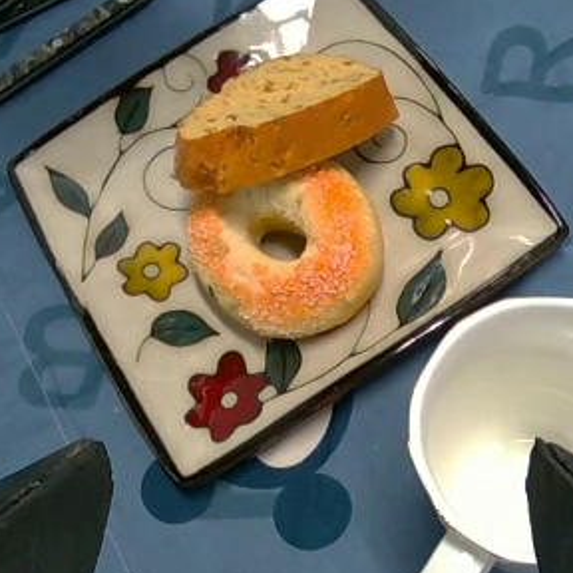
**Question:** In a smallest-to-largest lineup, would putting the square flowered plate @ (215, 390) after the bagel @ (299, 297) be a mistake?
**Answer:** No.

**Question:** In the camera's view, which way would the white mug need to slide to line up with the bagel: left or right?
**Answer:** Left.

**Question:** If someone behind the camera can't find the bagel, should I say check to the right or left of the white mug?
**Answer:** Left.

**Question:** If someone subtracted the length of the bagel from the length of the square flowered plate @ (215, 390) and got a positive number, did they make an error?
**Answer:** No.

